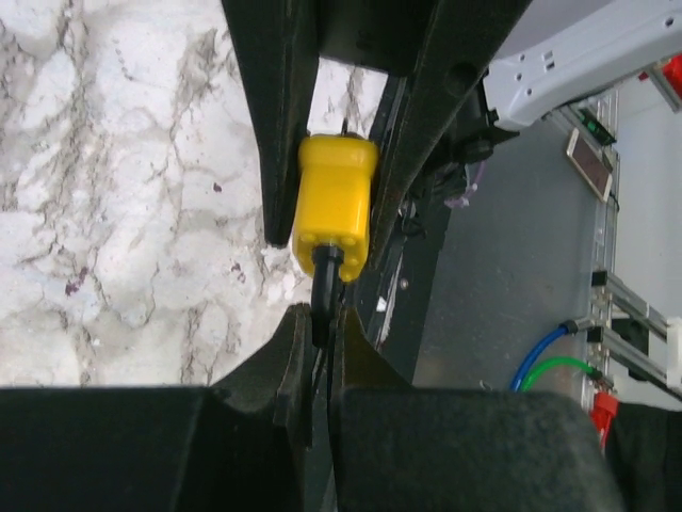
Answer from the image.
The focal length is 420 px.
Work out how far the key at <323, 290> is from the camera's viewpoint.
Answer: Roughly 0.129 meters.
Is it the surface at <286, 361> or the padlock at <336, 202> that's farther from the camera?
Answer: The padlock at <336, 202>, by depth.
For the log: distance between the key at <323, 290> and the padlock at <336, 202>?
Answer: That's roughly 0.027 meters.
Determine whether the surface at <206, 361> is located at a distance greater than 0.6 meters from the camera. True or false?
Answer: false
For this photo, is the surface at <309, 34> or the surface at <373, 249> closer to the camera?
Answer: the surface at <309, 34>
